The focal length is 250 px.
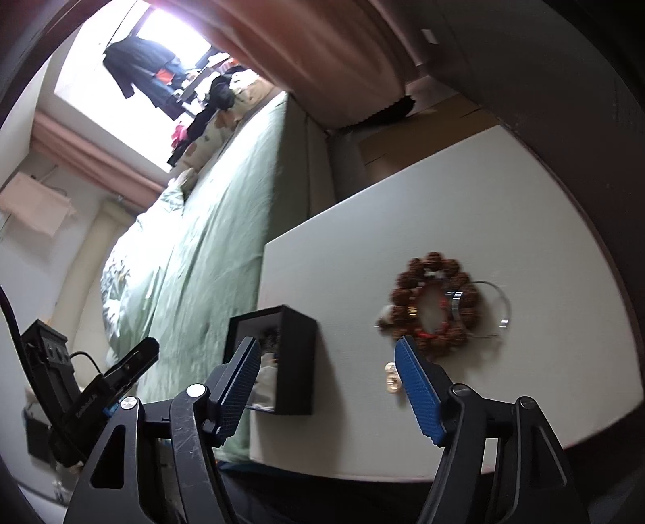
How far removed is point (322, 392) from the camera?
0.25 m

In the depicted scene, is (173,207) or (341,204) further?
(173,207)

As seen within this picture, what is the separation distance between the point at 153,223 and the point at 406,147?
1.42m

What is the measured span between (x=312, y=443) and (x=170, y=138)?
8.071 ft

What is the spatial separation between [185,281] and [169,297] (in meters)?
0.16

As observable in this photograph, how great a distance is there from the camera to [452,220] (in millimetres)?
235

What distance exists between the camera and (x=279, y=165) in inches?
26.36

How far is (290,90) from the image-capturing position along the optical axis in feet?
3.49

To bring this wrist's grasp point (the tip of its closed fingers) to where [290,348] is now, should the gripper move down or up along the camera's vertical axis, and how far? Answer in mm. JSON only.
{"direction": "down", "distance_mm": 36}

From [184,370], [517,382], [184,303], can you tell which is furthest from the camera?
[184,303]

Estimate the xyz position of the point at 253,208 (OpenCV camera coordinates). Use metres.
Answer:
(-0.176, -0.166, 0.570)

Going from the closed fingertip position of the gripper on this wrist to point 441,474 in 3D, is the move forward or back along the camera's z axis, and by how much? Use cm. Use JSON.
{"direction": "back", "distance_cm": 8.5}

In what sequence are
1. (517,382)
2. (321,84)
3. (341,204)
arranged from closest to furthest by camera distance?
(517,382) < (341,204) < (321,84)

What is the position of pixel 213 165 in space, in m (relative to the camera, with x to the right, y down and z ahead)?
(-0.705, -0.698, 1.321)

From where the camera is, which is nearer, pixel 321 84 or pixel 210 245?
pixel 210 245

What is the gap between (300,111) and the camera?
1101 mm

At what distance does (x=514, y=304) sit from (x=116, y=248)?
1.67 m

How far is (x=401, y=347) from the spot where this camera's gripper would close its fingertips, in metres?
0.04

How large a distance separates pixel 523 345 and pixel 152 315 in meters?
1.14

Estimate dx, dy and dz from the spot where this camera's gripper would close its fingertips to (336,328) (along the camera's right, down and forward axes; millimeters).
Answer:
(10, 20, 146)

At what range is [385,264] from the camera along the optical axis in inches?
10.58

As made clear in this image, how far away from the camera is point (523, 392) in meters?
0.13

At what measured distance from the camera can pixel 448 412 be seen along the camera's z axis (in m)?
0.07

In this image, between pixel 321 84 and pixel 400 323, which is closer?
pixel 400 323

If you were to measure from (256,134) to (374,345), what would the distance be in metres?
1.10

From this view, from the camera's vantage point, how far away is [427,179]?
277 mm

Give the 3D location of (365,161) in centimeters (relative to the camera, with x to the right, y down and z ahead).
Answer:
(18.9, -56.7, 111.2)
